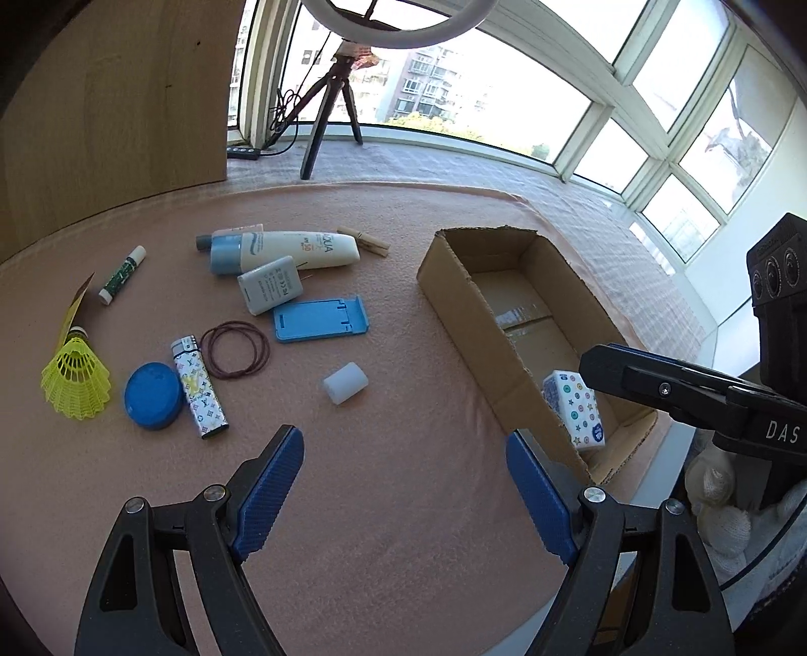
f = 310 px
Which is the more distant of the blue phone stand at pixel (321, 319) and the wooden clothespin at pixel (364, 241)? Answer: the wooden clothespin
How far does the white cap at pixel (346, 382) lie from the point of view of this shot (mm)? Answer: 223mm
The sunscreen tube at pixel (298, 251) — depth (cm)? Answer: 26.2cm
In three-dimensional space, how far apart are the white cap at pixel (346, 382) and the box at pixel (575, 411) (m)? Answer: 0.197m
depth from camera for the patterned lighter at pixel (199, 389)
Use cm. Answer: 18.4cm
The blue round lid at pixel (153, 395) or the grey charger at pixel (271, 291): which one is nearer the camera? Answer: the blue round lid
